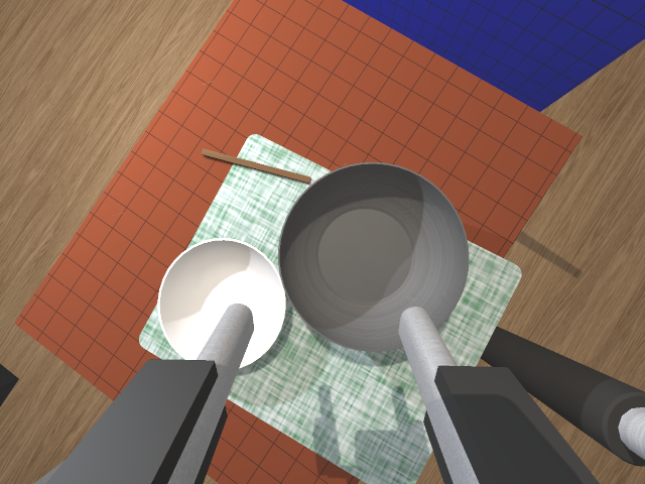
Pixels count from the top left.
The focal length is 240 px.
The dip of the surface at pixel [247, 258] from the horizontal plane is 36 deg.
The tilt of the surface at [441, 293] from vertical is 24 deg.
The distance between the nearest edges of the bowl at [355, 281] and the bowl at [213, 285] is 17 millimetres.
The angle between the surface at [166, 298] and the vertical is 38 deg.
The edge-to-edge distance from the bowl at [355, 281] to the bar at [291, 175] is 45 millimetres.
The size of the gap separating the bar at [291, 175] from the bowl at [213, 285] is 112 millimetres.
